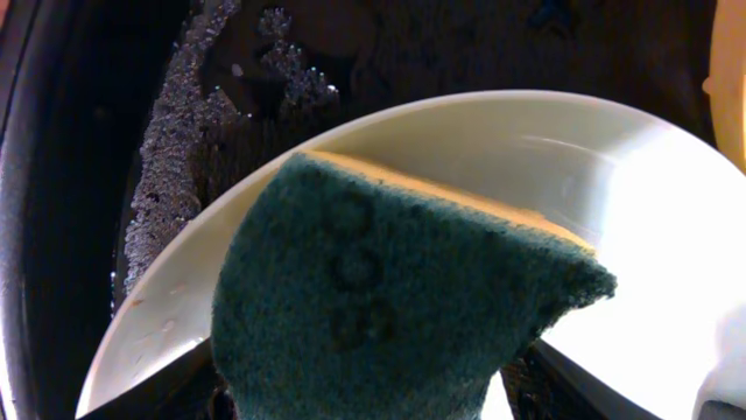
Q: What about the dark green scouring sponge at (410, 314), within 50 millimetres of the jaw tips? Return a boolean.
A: True
